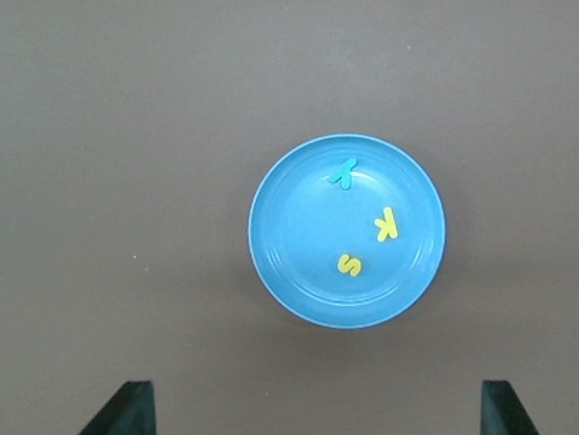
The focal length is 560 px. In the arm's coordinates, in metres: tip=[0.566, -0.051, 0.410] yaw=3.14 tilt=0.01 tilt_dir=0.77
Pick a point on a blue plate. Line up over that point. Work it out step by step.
Blue plate: at (345, 216)
Where the gripper would land: (348, 205)
Offset right in the picture: about -0.004 m
Offset up in the picture: about -0.011 m
Picture right, in the arm's axes = (cos(yaw), sin(yaw)) = (cos(3.14), sin(3.14)) = (-1.000, 0.002)
Picture up, in the arm's axes = (-sin(yaw), cos(yaw)) = (-0.002, -1.000)
Move = offset right * picture right + offset up * picture up = -0.004 * (-1.000, 0.002) + (-0.011) * (-0.002, -1.000) = (0.004, 0.011) m
New position = tip + move = (0.566, -0.051) + (0.004, 0.011) = (0.570, -0.040) m
Length of the move = sqrt(0.004^2 + 0.011^2) = 0.012 m
Lined up before the move (within 0.02 m)? 0.012 < 0.02, so yes
